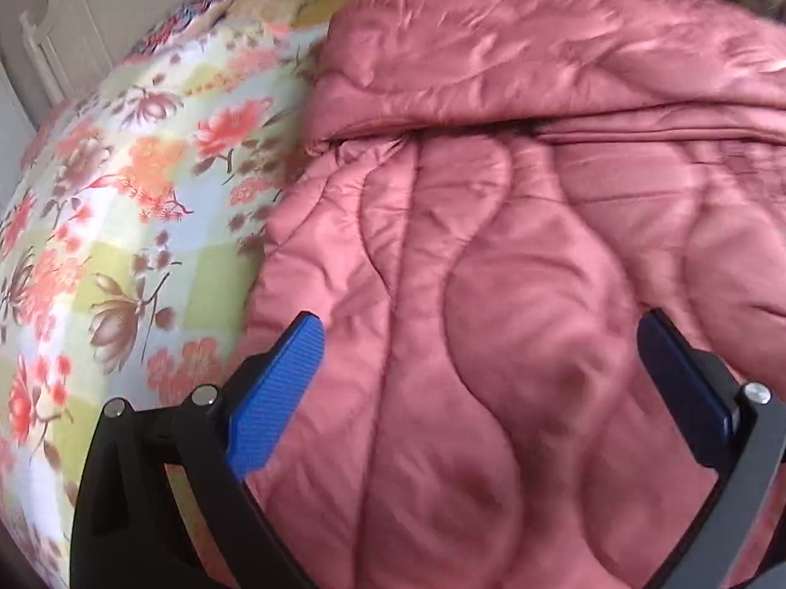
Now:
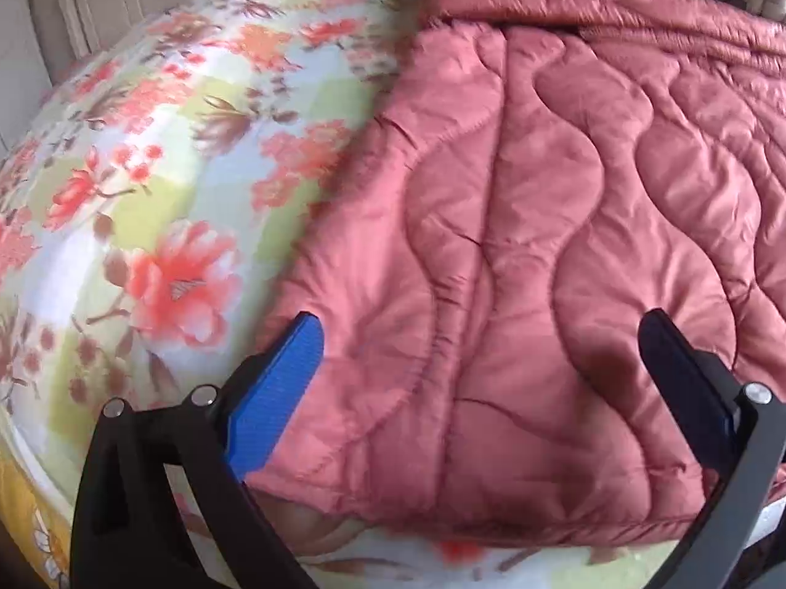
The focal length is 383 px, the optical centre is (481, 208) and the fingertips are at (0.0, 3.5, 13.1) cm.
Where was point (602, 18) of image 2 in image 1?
[573, 104]
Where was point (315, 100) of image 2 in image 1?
[190, 290]
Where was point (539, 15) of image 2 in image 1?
[467, 119]
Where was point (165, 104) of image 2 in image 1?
[61, 293]
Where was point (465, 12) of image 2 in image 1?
[354, 131]
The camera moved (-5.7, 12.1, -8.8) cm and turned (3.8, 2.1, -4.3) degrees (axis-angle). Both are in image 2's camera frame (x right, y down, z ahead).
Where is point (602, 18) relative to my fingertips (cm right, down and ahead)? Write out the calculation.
Same point in image 1: (573, 104)
Lens distortion: too large to triangulate
Depth by eye ≈ 27.5 cm
Right of the camera ≈ 10.0 cm
Down from the camera ≈ -15.6 cm
From the fingertips = (right, down, depth) - fingertips = (10.0, -15.6, 27.5) - (0.0, 3.5, 13.1) = (10.0, -19.1, 14.4) cm
Between the fingers? no
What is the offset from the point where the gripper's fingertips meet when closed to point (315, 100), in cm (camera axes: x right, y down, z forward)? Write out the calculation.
Same point in image 1: (190, 290)
Lens distortion: too large to triangulate
Depth by eye ≈ 24.9 cm
Right of the camera ≈ -11.9 cm
Down from the camera ≈ -7.8 cm
From the fingertips = (right, down, depth) - fingertips = (-11.9, -7.8, 24.9) - (0.0, 3.5, 13.1) = (-11.9, -11.3, 11.8) cm
Between the fingers? no
